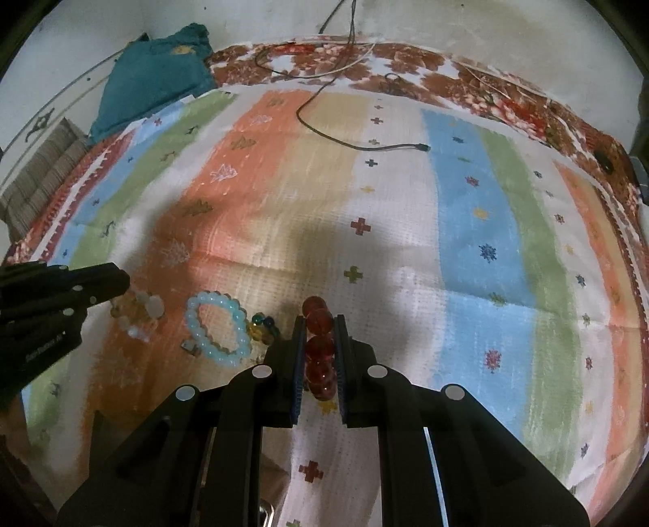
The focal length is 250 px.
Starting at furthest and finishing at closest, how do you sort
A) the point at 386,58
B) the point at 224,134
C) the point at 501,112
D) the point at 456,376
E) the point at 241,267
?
the point at 386,58, the point at 501,112, the point at 224,134, the point at 241,267, the point at 456,376

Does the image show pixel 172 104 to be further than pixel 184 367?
Yes

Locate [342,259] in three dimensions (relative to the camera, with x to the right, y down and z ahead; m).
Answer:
(0.016, -0.005, 0.225)

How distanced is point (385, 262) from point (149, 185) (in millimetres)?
341

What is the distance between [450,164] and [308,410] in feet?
1.119

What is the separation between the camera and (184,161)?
314 mm

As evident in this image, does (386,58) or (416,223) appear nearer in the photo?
(416,223)

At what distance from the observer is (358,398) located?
0.070m

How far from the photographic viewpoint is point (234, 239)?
0.241 metres

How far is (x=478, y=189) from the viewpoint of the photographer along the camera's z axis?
27.5cm

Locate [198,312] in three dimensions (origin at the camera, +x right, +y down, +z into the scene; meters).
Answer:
(-0.114, 0.043, 0.204)

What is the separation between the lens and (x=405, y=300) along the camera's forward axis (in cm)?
20.0

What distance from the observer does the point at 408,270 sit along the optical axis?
21.3 centimetres

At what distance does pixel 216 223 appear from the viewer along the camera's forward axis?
0.251 metres

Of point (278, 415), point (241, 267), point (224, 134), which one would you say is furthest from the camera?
point (224, 134)

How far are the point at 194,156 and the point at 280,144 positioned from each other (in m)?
0.137

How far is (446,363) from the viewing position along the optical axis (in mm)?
174

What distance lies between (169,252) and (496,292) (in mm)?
339

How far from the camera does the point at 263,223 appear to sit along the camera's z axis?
25.0cm

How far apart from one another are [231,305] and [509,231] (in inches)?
12.47

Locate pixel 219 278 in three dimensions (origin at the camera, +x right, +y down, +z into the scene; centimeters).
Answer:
(-9.9, 1.2, 22.2)

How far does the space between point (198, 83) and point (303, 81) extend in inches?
11.41
